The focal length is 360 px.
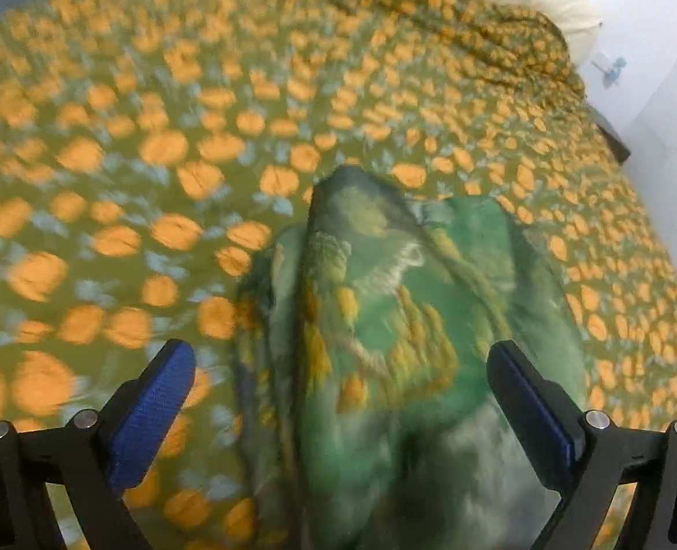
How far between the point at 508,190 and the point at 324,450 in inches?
20.12

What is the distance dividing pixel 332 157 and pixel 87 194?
261mm

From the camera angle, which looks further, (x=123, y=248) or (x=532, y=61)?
(x=532, y=61)

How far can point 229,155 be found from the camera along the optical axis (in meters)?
0.346

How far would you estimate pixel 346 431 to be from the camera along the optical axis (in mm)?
122

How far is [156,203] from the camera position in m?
0.286

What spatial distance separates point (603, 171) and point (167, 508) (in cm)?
118.5

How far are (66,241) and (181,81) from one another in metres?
0.286

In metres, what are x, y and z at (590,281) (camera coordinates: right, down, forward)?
(0.381, 0.018, 0.446)

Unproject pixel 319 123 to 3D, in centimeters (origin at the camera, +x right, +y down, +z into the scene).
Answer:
(-2.4, -18.8, 42.0)

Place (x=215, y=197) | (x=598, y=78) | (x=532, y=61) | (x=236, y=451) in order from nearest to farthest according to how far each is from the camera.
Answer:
1. (x=236, y=451)
2. (x=215, y=197)
3. (x=532, y=61)
4. (x=598, y=78)

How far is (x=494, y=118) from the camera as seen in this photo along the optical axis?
2.240 ft

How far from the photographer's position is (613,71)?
140.8 centimetres

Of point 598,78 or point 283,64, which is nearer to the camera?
point 283,64

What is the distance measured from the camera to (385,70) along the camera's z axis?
61.2 centimetres

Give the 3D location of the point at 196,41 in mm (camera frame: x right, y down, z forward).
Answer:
(-239, -383, 470)

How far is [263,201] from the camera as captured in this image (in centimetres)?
32.3

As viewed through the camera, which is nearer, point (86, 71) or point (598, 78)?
point (86, 71)

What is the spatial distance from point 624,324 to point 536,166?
355 mm

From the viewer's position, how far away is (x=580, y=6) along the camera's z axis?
1.078 metres

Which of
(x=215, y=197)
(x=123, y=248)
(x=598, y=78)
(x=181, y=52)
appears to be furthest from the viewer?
(x=598, y=78)

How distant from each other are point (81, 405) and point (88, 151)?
0.251 m

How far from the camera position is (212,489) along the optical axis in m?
0.185
